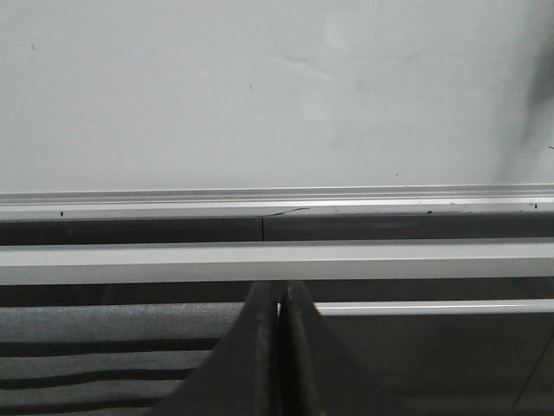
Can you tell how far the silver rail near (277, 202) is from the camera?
0.260 m

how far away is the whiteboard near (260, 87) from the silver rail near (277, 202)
0.073 m

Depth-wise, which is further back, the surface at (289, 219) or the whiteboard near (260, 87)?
The surface at (289, 219)

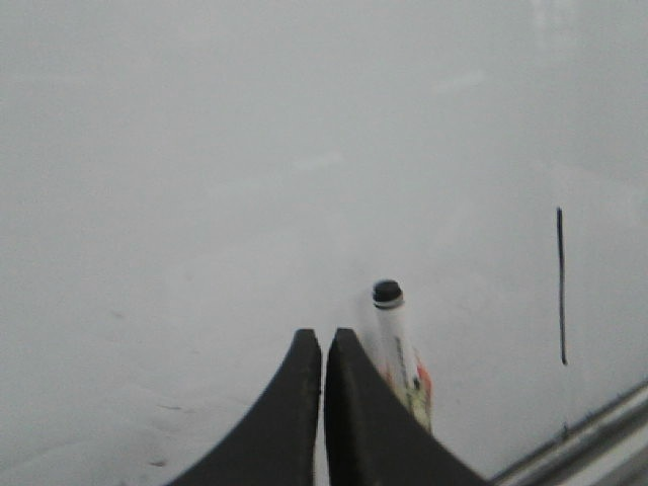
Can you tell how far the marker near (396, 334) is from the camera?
0.246 m

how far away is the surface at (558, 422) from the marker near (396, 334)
0.188 m

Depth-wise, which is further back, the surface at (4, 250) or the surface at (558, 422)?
The surface at (558, 422)

